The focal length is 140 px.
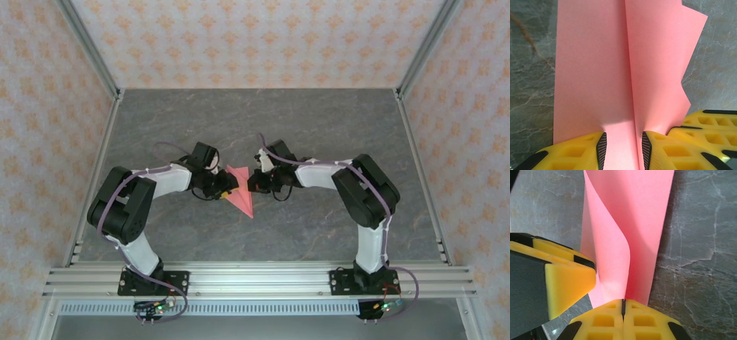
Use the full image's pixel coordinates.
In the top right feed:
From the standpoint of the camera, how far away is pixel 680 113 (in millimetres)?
119

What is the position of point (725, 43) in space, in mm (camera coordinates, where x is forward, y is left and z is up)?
(150, -113, 46)

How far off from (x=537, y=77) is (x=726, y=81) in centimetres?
24.2

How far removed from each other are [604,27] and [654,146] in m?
0.062

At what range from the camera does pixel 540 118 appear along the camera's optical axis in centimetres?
6.3

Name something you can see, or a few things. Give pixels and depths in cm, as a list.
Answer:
- paper (595, 71): 7.1 cm

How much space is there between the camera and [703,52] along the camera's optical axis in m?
0.130

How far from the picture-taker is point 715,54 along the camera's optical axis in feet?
0.484

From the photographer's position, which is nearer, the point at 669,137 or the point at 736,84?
the point at 669,137

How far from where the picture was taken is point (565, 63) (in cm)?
6.1

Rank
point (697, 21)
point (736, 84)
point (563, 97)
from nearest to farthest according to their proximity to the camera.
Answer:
point (563, 97) → point (697, 21) → point (736, 84)

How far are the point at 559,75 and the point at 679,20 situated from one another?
0.083 metres

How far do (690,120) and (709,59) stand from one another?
2.77 inches

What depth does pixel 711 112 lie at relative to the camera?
123 millimetres

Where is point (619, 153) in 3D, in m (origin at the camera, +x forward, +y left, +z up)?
(0.108, 0.002, -0.053)

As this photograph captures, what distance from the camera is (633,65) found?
0.275 feet

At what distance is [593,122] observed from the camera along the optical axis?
83mm

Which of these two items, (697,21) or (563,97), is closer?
(563,97)
